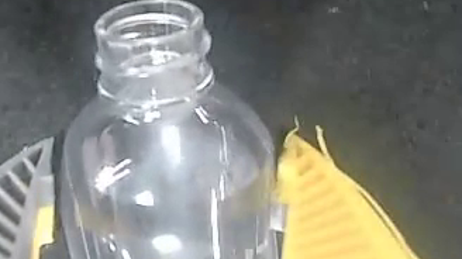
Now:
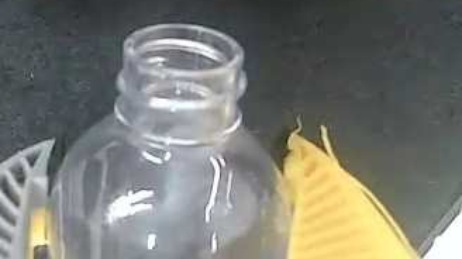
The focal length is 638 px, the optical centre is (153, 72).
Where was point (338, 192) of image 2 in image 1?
on the gripper
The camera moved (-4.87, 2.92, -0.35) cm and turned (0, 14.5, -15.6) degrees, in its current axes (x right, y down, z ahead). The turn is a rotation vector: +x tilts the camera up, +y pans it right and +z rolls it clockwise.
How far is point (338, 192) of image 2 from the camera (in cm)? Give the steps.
In image 1: it moves with the camera, so can't triangulate
Depth by eye: about 11.7 cm
